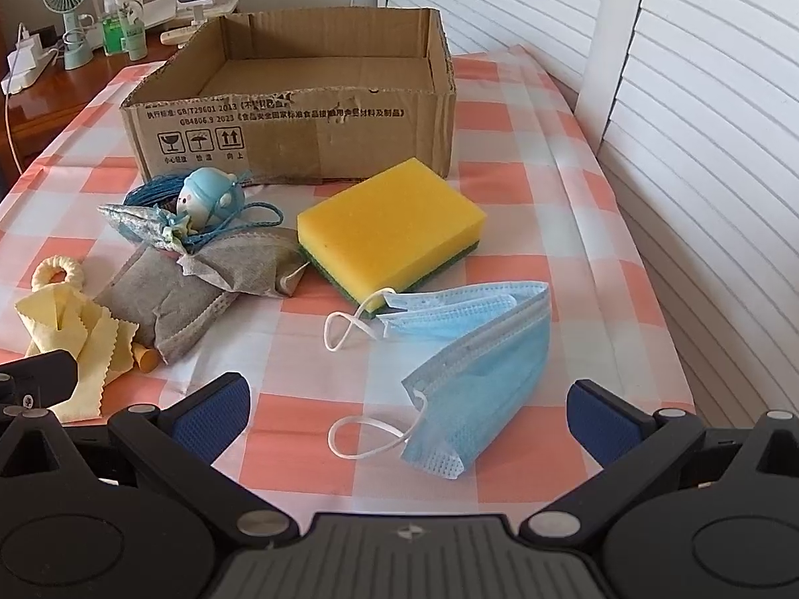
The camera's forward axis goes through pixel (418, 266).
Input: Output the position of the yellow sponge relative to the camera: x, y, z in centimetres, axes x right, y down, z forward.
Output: [-1.3, -2.1, 28.8]
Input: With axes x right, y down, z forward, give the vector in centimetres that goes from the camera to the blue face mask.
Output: [2.7, 5.6, 21.8]
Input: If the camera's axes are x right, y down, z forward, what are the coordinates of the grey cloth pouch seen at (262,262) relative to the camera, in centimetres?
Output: [-8.8, -0.3, 28.6]
